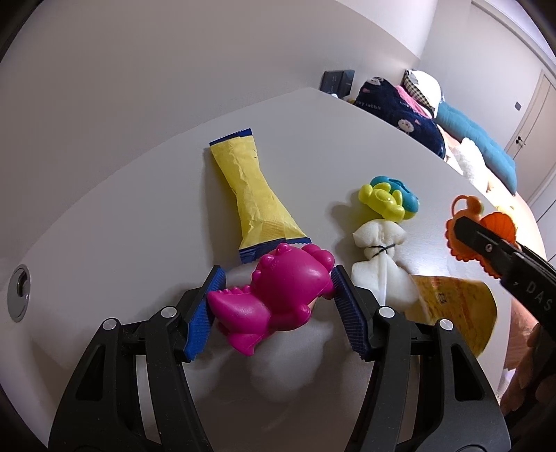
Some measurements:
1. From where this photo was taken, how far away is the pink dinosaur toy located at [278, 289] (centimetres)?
Its depth is about 9.0 centimetres.
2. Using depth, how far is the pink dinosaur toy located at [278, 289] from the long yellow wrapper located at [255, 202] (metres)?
Estimated: 0.070 metres.
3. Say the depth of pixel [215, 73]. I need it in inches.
8.2 inches, roughly.
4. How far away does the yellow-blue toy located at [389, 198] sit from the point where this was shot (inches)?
About 6.4 inches from the camera.
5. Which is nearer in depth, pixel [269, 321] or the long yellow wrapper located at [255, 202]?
Pixel [269, 321], by the look of it.
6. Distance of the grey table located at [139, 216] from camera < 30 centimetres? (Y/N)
Y
